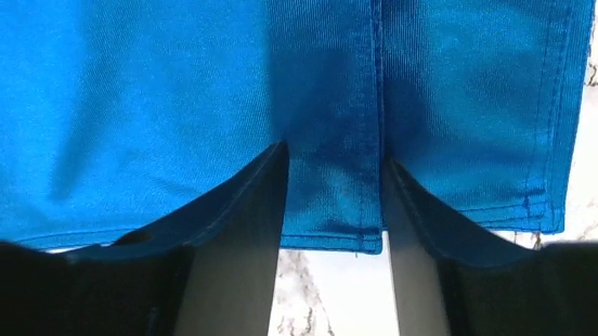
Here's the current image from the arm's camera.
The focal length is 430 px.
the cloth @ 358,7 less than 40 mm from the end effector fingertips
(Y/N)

N

